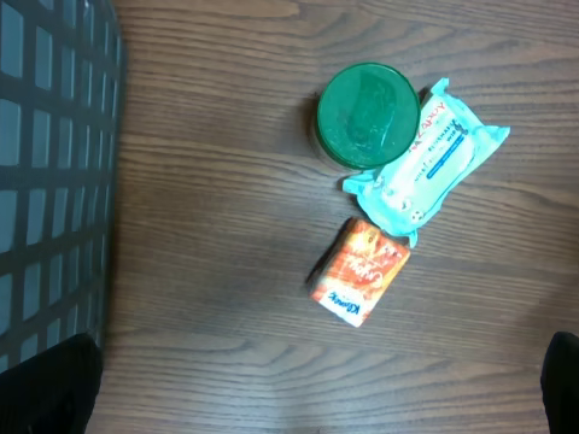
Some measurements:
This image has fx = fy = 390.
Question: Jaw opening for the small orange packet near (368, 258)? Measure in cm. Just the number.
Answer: 5.3

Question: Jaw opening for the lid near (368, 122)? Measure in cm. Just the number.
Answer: 6.3

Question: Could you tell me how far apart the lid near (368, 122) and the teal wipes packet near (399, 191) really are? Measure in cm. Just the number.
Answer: 8.3

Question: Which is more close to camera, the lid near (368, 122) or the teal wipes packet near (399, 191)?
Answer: lid

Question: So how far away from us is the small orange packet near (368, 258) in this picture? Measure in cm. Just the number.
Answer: 30.9

